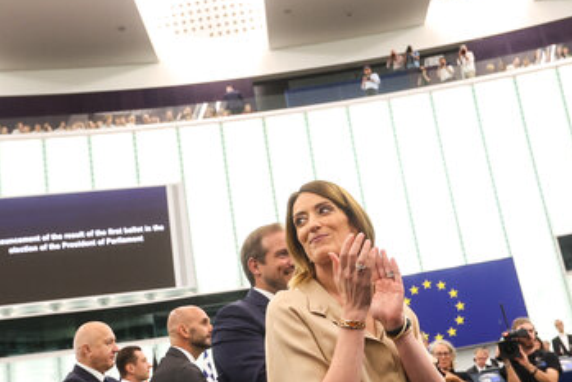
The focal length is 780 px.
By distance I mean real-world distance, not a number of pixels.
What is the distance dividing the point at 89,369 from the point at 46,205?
31.6ft

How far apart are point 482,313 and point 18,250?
7.57 metres

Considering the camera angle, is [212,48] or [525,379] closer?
[525,379]

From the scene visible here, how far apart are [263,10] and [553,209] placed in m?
6.55

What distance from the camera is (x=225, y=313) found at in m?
2.47

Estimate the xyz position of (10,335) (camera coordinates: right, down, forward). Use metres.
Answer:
(-4.63, 2.42, 13.08)

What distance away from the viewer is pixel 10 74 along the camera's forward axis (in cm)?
1556

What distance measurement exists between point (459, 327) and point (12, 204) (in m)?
7.55

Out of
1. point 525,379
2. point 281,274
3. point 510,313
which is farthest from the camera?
point 510,313

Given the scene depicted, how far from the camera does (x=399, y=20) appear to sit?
1588 cm

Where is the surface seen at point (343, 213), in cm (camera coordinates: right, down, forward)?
(15, 6, 201)

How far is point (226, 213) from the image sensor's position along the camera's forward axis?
14517mm

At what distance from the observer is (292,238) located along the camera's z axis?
6.63 feet

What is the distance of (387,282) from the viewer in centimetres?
176

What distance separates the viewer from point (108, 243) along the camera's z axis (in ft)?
42.9

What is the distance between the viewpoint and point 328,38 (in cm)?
1619

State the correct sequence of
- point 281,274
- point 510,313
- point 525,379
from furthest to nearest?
point 510,313 > point 525,379 > point 281,274

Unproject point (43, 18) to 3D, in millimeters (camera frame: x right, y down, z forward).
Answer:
(-4284, -3040, 13638)

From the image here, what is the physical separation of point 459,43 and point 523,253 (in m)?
4.57

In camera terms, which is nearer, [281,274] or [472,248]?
[281,274]

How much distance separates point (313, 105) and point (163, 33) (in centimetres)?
337

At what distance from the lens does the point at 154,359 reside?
12145 mm
